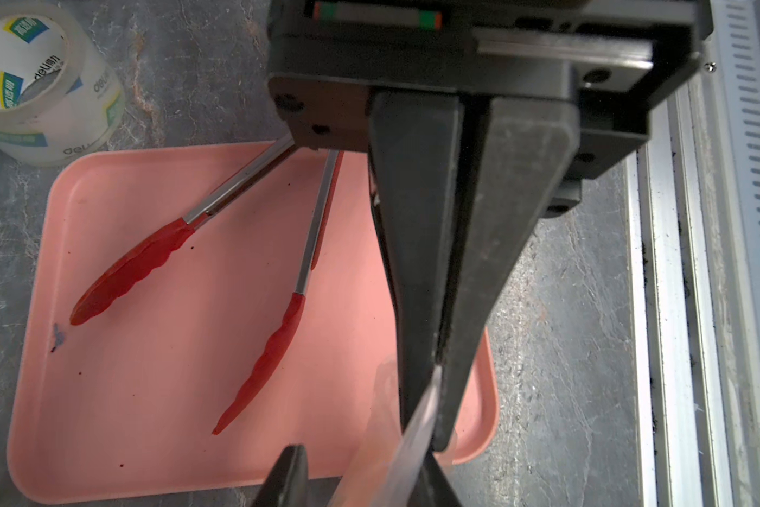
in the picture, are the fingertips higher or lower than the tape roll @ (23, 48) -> The fingertips are lower in the picture.
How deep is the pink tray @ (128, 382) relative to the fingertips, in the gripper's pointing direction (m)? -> Close to 0.120 meters.
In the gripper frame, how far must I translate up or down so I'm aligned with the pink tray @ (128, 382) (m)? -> It's 0.089 meters down in the gripper's frame.
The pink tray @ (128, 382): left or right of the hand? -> I'd say left.
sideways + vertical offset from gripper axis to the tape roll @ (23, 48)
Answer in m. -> Go 0.260 meters to the left and 0.099 meters up.
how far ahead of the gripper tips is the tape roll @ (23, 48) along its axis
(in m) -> The tape roll @ (23, 48) is 0.263 meters ahead.
